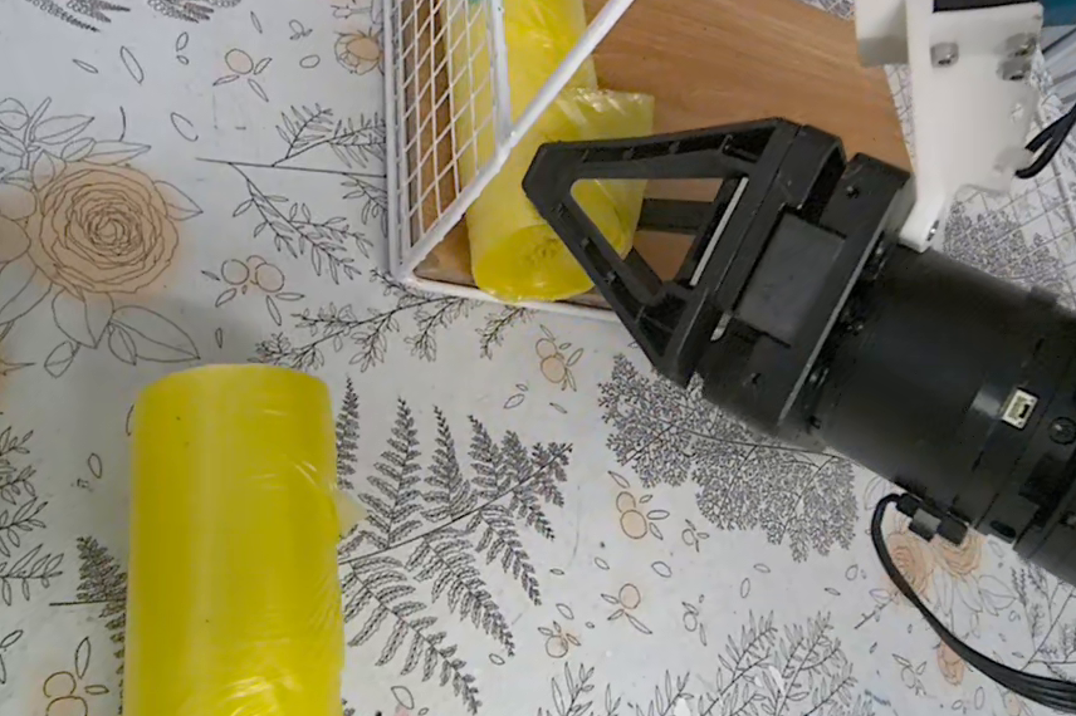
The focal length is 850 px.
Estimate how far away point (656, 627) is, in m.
0.298
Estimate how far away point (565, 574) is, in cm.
28.7
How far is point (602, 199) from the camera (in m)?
0.266
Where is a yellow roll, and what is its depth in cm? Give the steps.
Location: (235, 493)
Edges: (123, 705), (339, 698)
Size in the image = √((339 - 123)² + (705 - 698)²) = 216 px
Real size ≈ 4.8 cm
Depth = focal length × real size / size in the image = 850 × 4.8 / 216 = 18.9 cm
